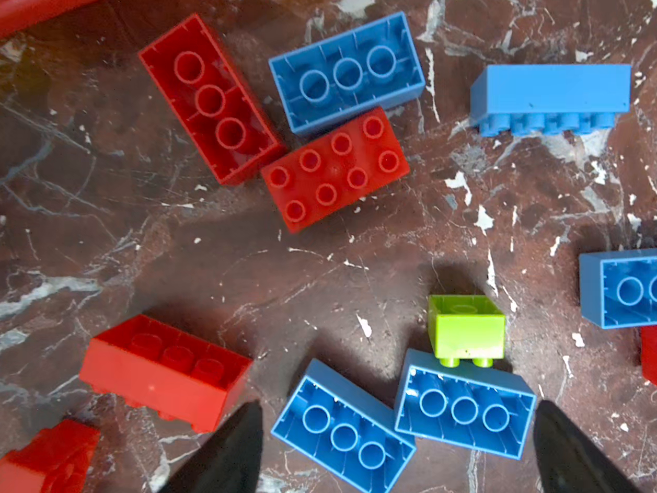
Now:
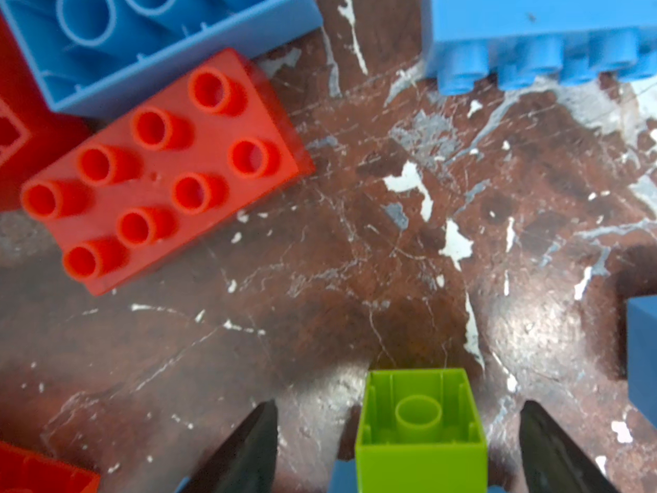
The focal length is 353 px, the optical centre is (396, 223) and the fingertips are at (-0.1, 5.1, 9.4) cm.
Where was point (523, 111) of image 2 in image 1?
[523, 147]
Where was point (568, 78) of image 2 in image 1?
[547, 132]
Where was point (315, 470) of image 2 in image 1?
[390, 360]
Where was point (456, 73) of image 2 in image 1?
[494, 127]
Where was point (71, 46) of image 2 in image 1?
[304, 101]
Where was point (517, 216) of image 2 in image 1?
[518, 205]
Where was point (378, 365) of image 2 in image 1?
[435, 291]
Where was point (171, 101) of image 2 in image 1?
[352, 131]
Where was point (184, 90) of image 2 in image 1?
[360, 126]
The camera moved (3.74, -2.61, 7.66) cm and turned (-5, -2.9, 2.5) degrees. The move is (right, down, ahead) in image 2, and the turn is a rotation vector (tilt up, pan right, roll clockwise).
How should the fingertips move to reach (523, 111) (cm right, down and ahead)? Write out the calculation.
Same point in image 1: (523, 147)
Lens distortion: small
Without the rotation = (523, 147) rotated by (5, 2.9, -2.5) degrees = (543, 106)
Parallax in x = 543 - 523 = 20 px
Pixels from centre = 543 - 396 = 147 px
Depth = (focal length · move right - pixels from centre · move ahead) / parallax = (353 · 3.74 - 147 · 7.66) / 20 = (1320.22 - 1126.02) / 20 = 194.2 / 20 = 9.7 cm
Right of the camera ≈ 3.5 cm
Down from the camera ≈ -2.9 cm
From the fingertips = (right, down, depth) - fingertips = (3.5, -2.9, 9.7) - (-0.1, 5.1, 9.4) = (3.6, -8.0, 0.3) cm
Would the fingertips close on that exact spot? no
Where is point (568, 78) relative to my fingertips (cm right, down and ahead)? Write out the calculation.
Same point in image 1: (547, 132)
Lens distortion: small, but non-square pixels can throw off triangulation
Estimated depth ≈ 9.1 cm
Right of the camera ≈ 4.4 cm
Down from the camera ≈ -3.5 cm
From the fingertips = (right, down, depth) - fingertips = (4.4, -3.5, 9.1) - (-0.1, 5.1, 9.4) = (4.5, -8.6, -0.3) cm
Would the fingertips close on that exact spot? no
